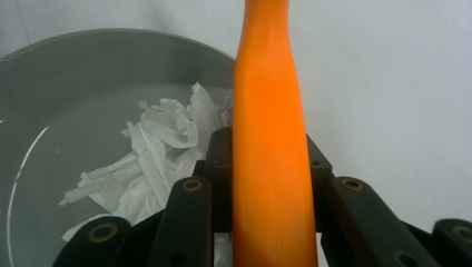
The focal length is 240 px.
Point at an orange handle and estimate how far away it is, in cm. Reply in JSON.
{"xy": [274, 233], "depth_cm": 6.6}
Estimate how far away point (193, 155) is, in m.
0.142
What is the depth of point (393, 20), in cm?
20.2
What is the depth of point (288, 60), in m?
0.089
